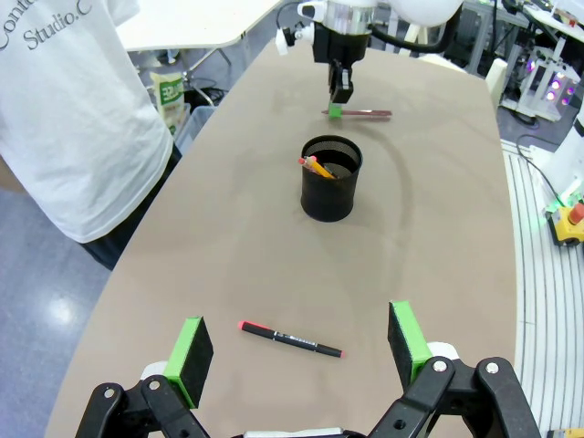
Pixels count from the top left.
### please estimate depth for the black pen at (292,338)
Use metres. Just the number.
0.393

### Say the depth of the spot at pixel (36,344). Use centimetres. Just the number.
128.2

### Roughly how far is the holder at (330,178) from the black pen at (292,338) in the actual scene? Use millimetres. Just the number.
207

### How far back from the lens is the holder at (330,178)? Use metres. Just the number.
0.416

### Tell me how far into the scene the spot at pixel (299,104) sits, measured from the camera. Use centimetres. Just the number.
65.3

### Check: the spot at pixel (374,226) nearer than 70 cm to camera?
Yes

